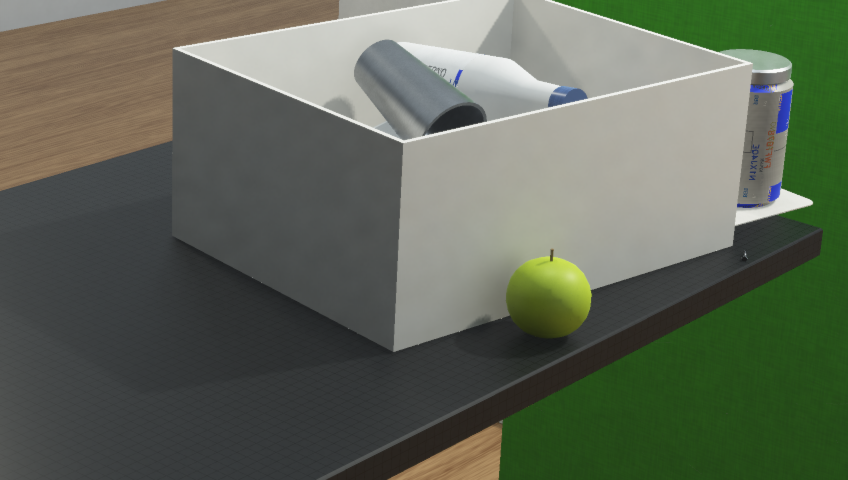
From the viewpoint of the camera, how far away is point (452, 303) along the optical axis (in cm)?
156.8

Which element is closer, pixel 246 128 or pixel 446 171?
pixel 446 171

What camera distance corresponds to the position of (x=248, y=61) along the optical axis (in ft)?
5.705

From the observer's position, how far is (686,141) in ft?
5.581

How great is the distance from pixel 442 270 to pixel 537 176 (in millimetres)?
114

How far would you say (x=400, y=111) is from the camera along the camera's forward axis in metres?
1.628

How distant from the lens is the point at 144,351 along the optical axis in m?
1.521

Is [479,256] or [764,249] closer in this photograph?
[479,256]

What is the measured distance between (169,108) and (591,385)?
2.427 m

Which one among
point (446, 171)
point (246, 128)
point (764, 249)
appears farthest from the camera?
point (764, 249)

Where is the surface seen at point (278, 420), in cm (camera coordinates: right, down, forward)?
(-10.4, 12.9, 142.3)

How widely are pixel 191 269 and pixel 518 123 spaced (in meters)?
0.319

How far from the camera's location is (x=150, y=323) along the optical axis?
5.154ft

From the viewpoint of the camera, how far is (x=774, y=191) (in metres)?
1.888

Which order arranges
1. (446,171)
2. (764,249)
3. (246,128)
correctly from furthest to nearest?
(764,249) → (246,128) → (446,171)

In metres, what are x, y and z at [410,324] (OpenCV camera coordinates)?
(-0.010, 0.065, 1.543)

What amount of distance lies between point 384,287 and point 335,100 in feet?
1.101

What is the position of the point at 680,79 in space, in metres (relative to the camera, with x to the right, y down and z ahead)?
(0.215, -0.135, 1.672)

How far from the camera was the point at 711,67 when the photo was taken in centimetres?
176.1

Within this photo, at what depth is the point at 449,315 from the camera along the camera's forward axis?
1.570m

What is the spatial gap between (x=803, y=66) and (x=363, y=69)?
0.725m

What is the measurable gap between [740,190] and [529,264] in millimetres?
379

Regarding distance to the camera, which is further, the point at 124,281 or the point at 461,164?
the point at 124,281
